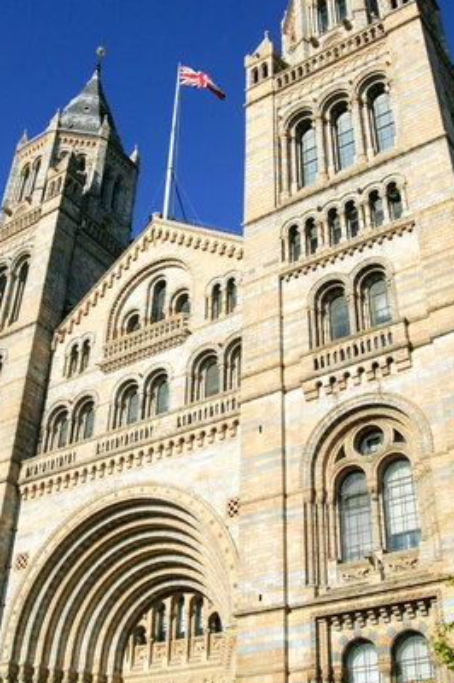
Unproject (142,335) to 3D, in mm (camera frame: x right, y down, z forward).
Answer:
(-2823, -199, 28967)

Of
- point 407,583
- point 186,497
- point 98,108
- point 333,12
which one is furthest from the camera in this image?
point 98,108

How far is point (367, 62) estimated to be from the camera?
27796 millimetres

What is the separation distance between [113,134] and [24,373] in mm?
16093

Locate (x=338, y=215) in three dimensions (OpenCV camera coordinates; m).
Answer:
(3.22, -3.62, 25.11)

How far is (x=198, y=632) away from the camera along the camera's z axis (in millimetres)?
25084

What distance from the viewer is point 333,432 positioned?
21.2 meters

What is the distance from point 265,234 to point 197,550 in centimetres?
955

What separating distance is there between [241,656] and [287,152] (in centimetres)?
1600

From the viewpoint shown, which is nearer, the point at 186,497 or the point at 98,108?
the point at 186,497

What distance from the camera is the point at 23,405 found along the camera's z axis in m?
29.6

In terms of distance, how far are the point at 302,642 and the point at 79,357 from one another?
591 inches

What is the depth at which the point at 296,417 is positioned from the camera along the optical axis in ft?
72.0

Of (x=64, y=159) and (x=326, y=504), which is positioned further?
(x=64, y=159)

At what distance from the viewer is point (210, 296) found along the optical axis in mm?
28014

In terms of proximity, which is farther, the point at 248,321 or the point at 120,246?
the point at 120,246

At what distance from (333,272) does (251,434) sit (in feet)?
16.7

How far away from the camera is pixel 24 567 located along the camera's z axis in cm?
2625

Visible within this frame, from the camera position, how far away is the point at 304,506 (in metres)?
20.4

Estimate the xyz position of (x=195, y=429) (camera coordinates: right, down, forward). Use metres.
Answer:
(-0.89, 2.48, 24.50)

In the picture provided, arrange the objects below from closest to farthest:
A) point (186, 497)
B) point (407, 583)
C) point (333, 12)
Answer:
1. point (407, 583)
2. point (186, 497)
3. point (333, 12)

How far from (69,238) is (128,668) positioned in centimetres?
1684

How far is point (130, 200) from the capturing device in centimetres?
4090
